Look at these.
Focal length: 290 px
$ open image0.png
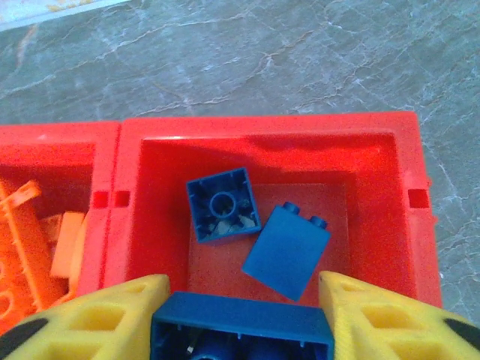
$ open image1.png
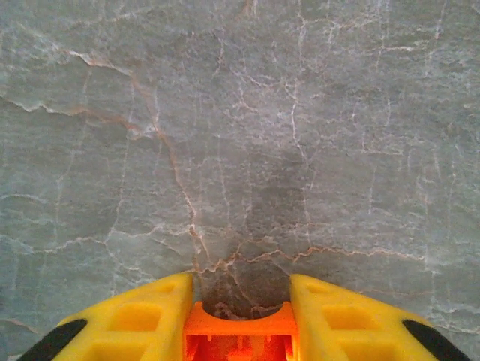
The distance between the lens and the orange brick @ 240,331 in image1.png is 8.1 centimetres.
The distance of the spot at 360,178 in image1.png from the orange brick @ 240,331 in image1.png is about 6.0 centimetres.
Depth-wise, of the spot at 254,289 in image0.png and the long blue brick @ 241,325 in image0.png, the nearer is the long blue brick @ 241,325 in image0.png.
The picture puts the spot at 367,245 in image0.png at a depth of 14.6 centimetres.
